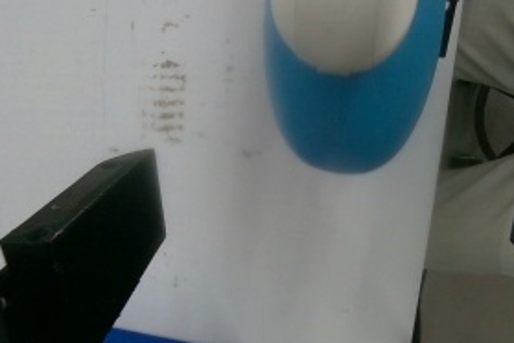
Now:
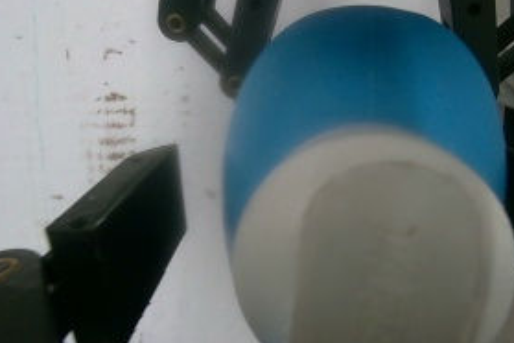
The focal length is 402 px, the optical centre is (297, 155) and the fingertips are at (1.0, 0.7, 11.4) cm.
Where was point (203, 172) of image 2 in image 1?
[240, 132]
